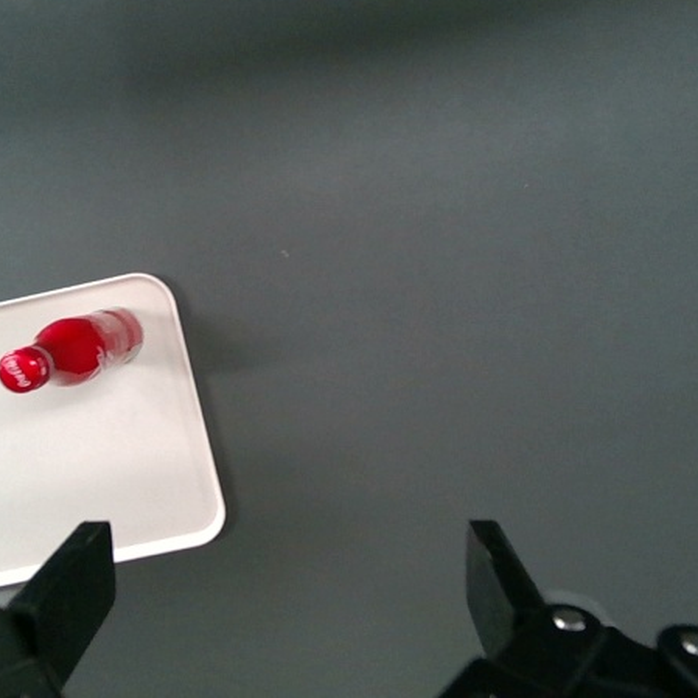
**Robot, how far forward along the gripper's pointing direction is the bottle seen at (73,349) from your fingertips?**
Still 280 millimetres.

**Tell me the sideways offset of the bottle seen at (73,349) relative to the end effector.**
171 millimetres left, more or less.

